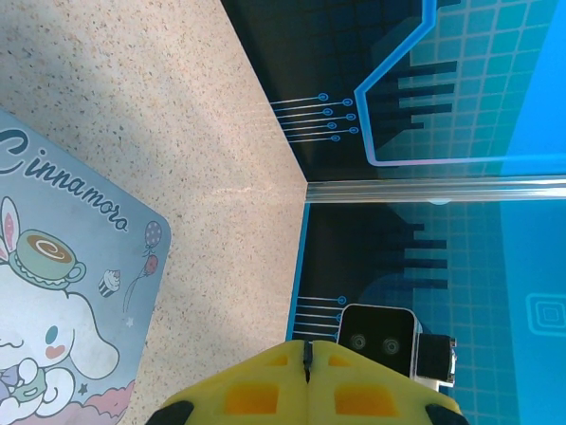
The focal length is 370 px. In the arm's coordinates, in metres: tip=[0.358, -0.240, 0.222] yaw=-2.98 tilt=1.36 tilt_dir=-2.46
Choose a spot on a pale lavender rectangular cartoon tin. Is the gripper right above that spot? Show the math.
Pale lavender rectangular cartoon tin: at (85, 249)
Spot straight below the gripper: left of the image
Gap right in the image ≈ 0.061 m
Gap up in the image ≈ 0.026 m
Image right, in the arm's axes = (cos(yaw), sin(yaw)) = (cos(-2.98), sin(-2.98)) = (-0.987, -0.161)
Image up, in the arm's axes = (-sin(yaw), cos(yaw)) = (0.161, -0.987)
Move = gap right · image right + gap up · image up = 0.061 · (-0.987, -0.161) + 0.026 · (0.161, -0.987) = (-0.056, -0.035) m
New position = tip + move = (0.358, -0.240) + (-0.056, -0.035) = (0.302, -0.275) m
Length of the move = √((-0.056)² + (-0.035)²) = 0.066 m
Lined up (within 0.02 m)? 0.066 ≥ 0.02, so no
